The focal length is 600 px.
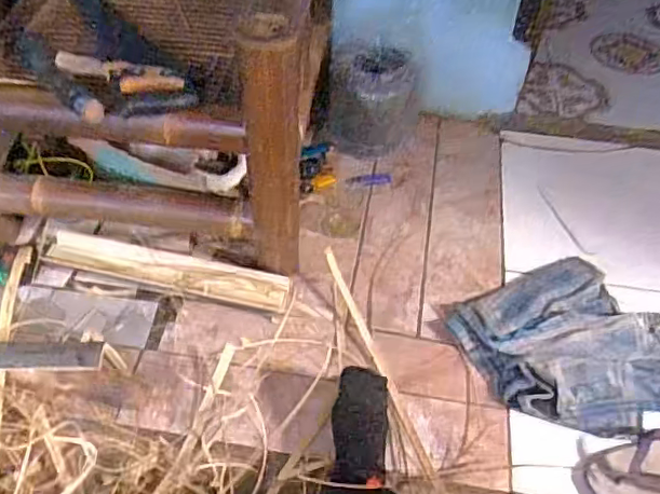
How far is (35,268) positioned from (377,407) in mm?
648

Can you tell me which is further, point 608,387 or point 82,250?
point 82,250

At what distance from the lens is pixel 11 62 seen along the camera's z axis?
934 mm

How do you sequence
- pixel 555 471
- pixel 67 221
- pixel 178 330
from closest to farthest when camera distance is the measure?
pixel 555 471, pixel 178 330, pixel 67 221

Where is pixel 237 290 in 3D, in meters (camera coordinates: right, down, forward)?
(-0.163, 0.076, 1.043)

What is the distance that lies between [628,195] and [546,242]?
9.16 inches

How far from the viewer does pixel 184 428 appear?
906 mm

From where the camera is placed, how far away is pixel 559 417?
928mm

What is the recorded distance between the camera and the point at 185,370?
94.8 centimetres

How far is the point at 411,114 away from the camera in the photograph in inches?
51.66

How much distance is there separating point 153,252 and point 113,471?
0.373 metres

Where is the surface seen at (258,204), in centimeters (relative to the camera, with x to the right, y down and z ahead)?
(-11.7, -7.0, 98.1)

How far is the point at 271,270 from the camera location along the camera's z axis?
1066mm

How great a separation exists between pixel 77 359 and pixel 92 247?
0.328 meters

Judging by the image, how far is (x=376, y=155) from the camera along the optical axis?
123.7 centimetres

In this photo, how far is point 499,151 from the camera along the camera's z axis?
1295 mm

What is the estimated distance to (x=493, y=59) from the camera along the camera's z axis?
1.271 meters

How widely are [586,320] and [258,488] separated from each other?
0.585 meters

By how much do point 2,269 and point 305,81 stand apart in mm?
627

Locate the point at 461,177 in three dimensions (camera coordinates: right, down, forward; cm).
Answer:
(27.0, -14.3, 124.7)

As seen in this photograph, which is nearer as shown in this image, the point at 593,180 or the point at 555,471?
the point at 555,471

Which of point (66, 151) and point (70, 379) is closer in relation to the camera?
point (70, 379)

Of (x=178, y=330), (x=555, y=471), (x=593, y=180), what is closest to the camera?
(x=555, y=471)
